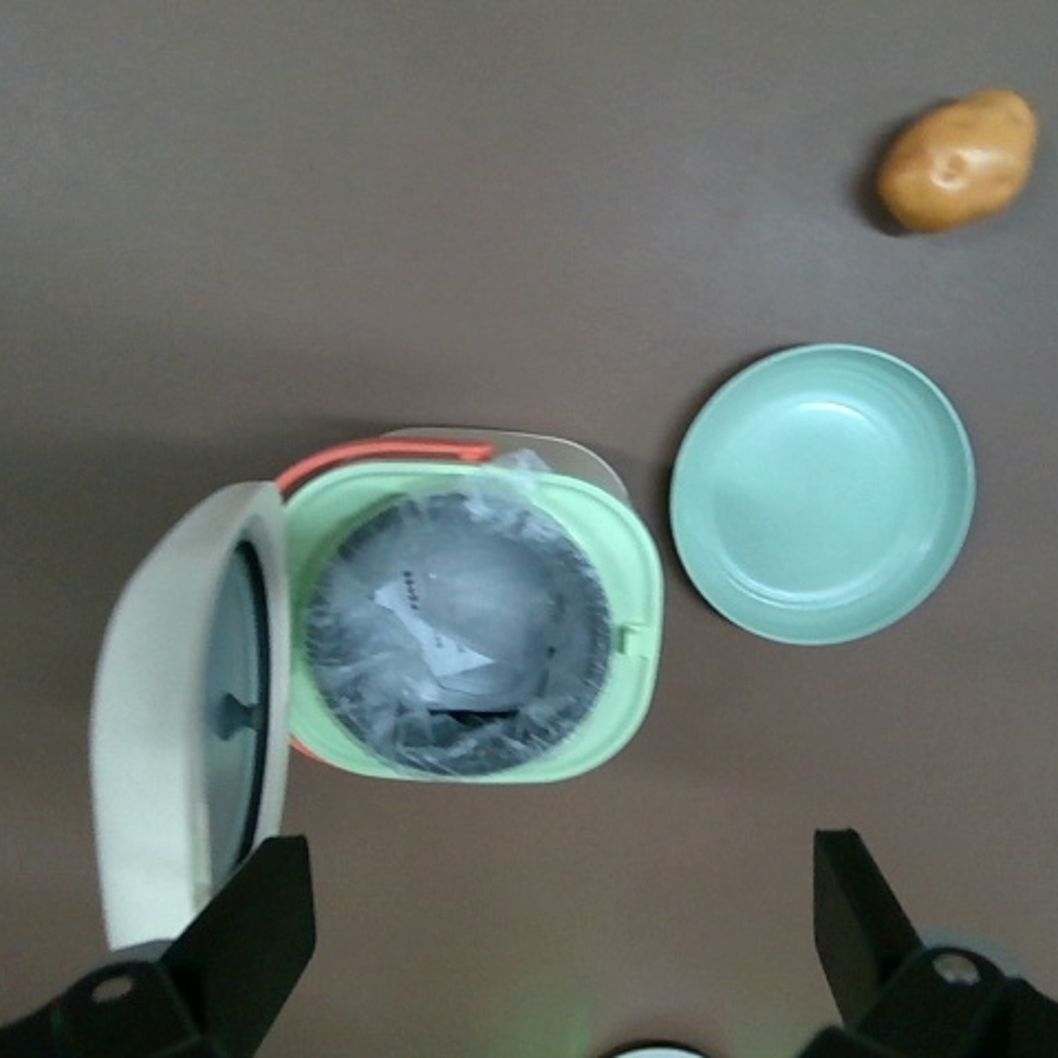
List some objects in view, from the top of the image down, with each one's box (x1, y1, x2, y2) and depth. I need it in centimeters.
- brown potato: [877, 88, 1038, 231]; 47.1 cm
- turquoise plate: [672, 344, 974, 644]; 56.7 cm
- clear plastic bag: [306, 452, 611, 776]; 38.2 cm

